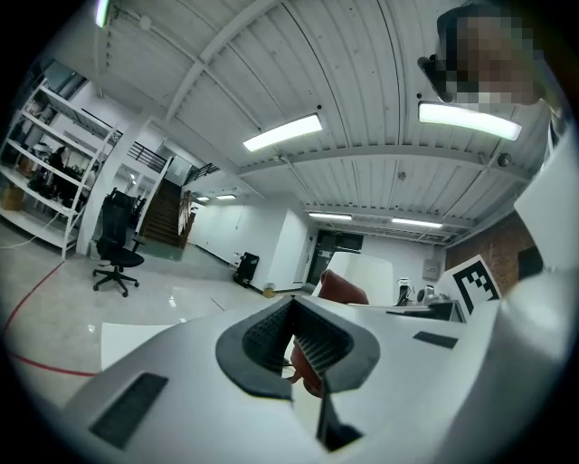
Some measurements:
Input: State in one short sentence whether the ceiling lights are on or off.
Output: The ceiling lights are on.
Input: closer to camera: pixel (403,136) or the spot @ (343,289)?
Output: the spot @ (343,289)
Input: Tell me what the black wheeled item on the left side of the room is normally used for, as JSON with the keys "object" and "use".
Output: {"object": "office chair", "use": "sitting on, usually at a desk"}
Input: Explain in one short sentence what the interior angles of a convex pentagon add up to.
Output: The interior angles of a convex pentagon add up to 540 degrees.
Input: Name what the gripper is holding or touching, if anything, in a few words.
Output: Unclear; a reddish-brown object is just beyond the jaws.
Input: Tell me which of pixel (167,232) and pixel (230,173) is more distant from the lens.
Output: pixel (167,232)
